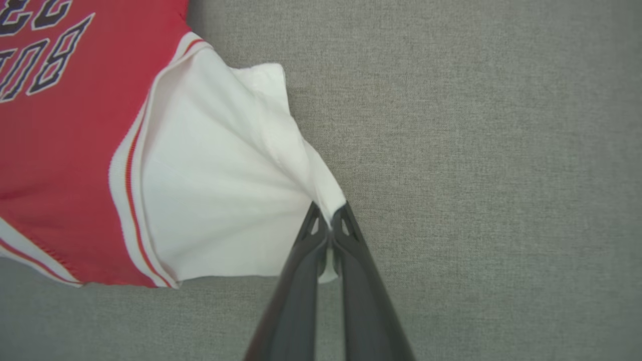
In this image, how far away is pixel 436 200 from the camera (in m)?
0.155

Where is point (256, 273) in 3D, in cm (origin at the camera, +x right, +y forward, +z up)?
(-3.5, 13.3, -5.1)

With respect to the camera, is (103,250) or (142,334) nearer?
(103,250)

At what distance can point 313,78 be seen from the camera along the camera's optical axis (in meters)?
0.168

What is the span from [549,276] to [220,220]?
0.651ft

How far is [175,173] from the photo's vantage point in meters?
0.124

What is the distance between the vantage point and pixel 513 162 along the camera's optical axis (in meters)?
0.156

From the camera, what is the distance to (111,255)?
137mm

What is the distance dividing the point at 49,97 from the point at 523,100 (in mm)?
310

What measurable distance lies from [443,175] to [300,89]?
10.9cm

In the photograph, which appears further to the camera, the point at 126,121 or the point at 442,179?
the point at 442,179

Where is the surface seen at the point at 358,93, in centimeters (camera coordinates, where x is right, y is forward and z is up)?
(2.5, 16.5, 5.8)

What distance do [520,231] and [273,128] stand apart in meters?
0.161

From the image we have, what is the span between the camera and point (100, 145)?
12.9cm

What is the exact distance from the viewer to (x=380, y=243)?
0.505 ft

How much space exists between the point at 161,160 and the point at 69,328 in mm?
157

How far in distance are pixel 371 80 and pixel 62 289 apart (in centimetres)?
26.2

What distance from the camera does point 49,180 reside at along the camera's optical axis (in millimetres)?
133

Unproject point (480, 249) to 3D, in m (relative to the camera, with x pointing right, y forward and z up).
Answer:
(0.099, 0.151, -0.043)

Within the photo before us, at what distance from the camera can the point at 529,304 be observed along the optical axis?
0.146 m
